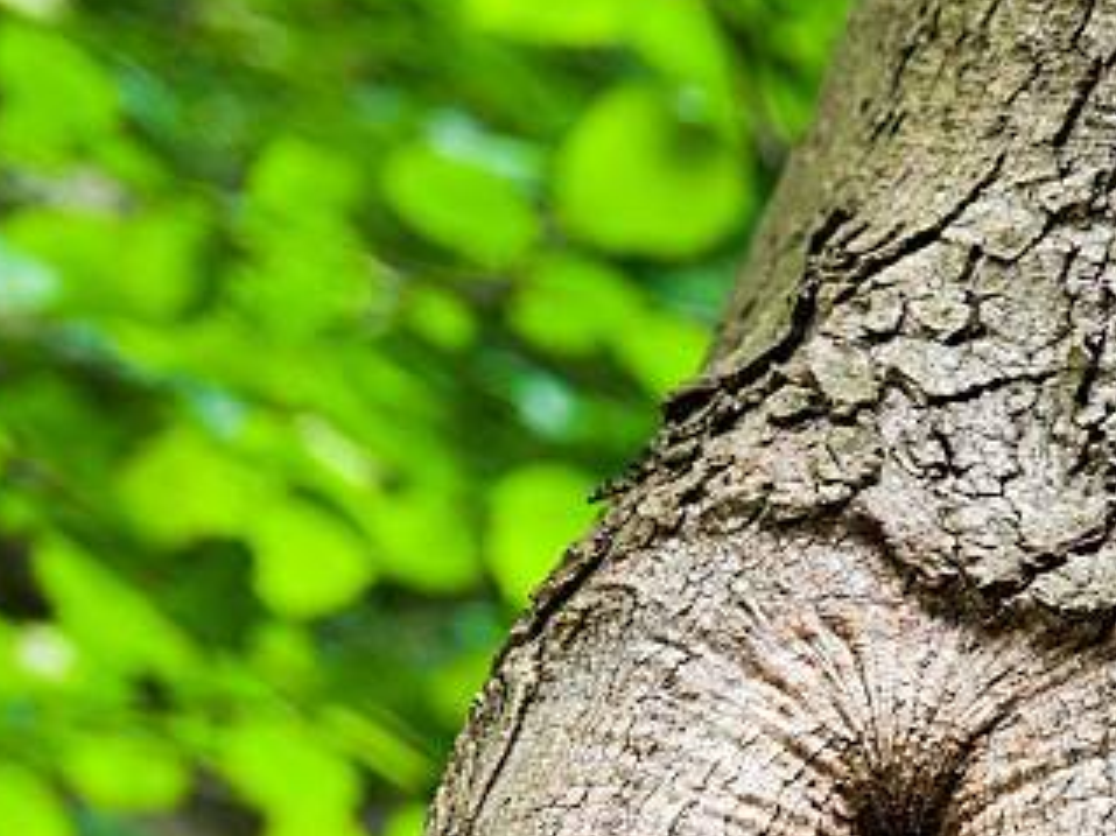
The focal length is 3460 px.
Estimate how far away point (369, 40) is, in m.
1.914
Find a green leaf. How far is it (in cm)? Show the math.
Pixel: (648, 180)
Opposite edges: (561, 152), (750, 208)
Size in pixels = √((750 - 561)² + (208 - 152)²) = 197 px
Actual size ≈ 8.1 cm
Distance = focal length × actual size / size in pixels = 3460 × 8.1 / 197 = 142.3 cm
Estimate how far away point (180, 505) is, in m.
1.548
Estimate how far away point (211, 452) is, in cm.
153.7
